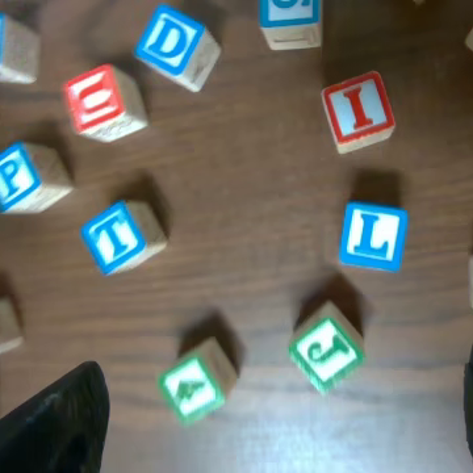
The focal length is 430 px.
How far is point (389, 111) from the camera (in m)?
0.207
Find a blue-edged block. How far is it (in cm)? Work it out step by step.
Location: (376, 222)
Edges: (343, 232), (404, 241)
Size in pixels = sqrt((404 - 343)**2 + (241 - 232)**2) = 62 px
Physical size ~ 3.0 cm
Distance = focal length * physical size / size in pixels = 430 * 3.0 / 62 = 20.8 cm
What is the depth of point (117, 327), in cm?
26.9
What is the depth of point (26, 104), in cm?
27.4
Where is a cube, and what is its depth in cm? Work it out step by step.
Location: (178, 47)
Edges: (146, 30), (213, 66)
Size in pixels = sqrt((213 - 146)**2 + (66 - 30)**2) = 76 px
Physical size ~ 4.0 cm
Distance = focal length * physical size / size in pixels = 430 * 4.0 / 76 = 22.6 cm
